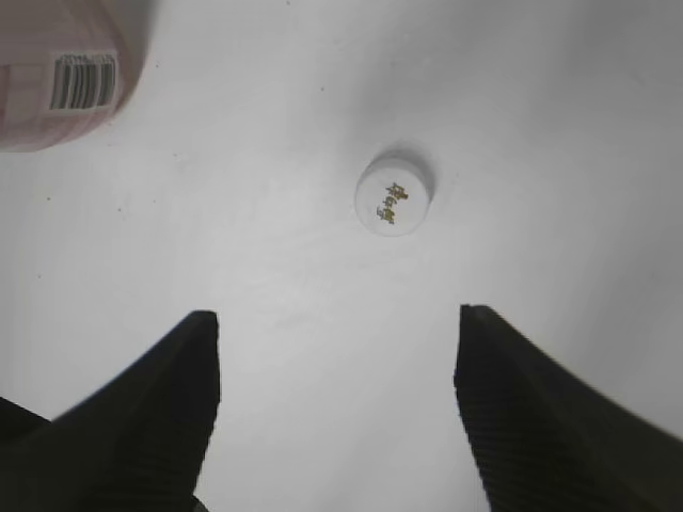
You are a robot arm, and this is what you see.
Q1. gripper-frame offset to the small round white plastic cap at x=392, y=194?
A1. 1.9 centimeters right, 1.2 centimeters up and 6.8 centimeters forward in the hand's frame.

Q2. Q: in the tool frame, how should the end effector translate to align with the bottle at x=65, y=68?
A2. The move is 7.9 centimeters left and 5.4 centimeters up.

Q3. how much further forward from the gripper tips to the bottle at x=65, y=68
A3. Approximately 6.5 centimeters.

